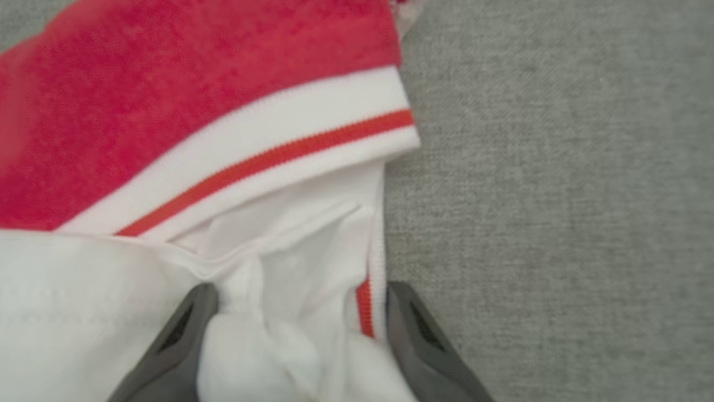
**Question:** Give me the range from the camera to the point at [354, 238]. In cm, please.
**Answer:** 9.5 centimetres.

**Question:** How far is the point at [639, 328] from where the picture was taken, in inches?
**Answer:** 3.7 inches.

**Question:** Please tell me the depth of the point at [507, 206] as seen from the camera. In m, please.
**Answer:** 0.101 metres.

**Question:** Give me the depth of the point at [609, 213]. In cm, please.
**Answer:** 10.1 centimetres.

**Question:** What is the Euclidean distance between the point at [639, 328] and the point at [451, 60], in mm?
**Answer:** 75 millimetres.

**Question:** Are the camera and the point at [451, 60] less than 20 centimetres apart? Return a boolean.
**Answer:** True

